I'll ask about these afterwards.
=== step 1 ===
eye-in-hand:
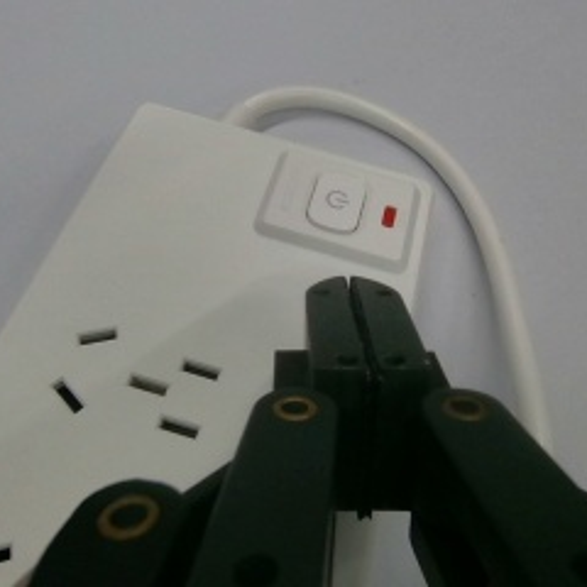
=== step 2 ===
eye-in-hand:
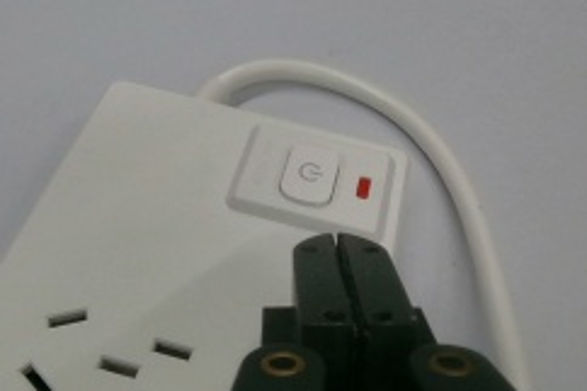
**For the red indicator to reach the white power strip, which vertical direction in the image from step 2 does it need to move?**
Down.

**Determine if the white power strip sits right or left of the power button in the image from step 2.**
Left.

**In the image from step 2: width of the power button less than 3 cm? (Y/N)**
Y.

